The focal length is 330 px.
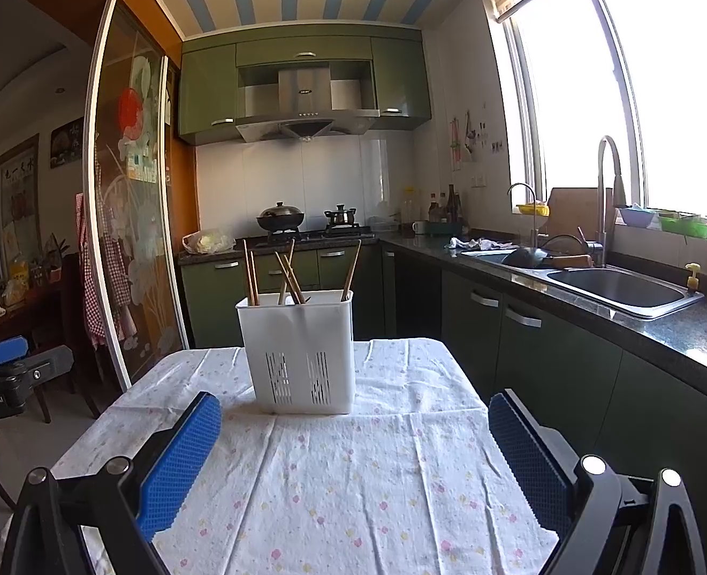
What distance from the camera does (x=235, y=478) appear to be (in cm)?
30.2

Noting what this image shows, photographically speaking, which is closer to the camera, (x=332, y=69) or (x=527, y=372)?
(x=527, y=372)

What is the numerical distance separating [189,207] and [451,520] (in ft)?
8.001

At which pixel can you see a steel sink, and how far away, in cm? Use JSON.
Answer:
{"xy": [622, 286], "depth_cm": 76.3}

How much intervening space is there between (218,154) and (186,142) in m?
0.280

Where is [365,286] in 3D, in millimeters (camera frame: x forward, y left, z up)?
(2101, -78, 4)

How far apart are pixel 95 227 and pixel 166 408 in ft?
3.183

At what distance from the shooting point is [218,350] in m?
0.656

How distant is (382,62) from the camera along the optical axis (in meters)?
1.944

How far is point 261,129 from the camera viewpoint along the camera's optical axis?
1.980 m

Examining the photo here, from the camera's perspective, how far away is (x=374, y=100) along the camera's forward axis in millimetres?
2013

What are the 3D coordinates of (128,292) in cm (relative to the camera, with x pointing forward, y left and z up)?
(124.5, 101.9, -1.0)

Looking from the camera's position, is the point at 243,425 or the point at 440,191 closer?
the point at 243,425

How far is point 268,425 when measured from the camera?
39.7 centimetres

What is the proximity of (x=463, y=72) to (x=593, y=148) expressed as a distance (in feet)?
3.427

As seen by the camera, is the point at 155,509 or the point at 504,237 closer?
the point at 155,509

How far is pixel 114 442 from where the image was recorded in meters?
0.335

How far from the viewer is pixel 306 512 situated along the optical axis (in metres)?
0.258
